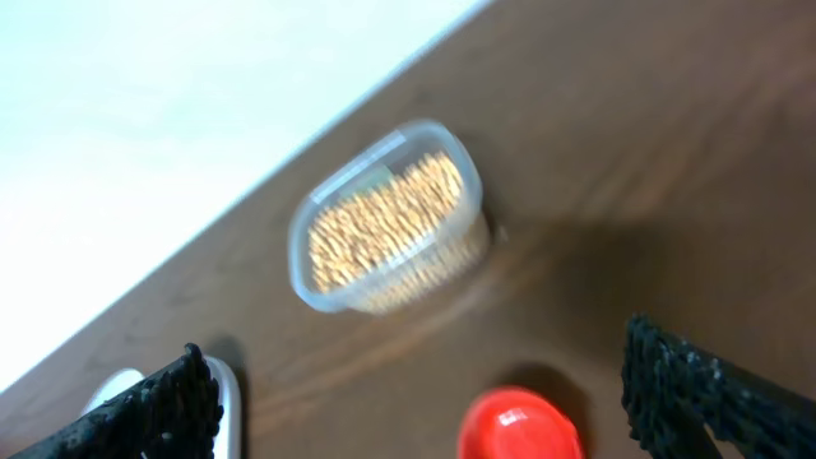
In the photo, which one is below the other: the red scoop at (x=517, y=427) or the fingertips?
The red scoop at (x=517, y=427).
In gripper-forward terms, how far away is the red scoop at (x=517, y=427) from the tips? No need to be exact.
9 cm.
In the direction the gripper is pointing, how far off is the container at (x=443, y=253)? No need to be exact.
18 cm.
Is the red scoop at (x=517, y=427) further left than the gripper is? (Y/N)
N.
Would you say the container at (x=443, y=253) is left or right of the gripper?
Right.
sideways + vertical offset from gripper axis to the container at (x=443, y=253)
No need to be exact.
Right 3 cm and down 6 cm.
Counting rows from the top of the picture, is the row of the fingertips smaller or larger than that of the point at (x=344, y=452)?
Smaller.
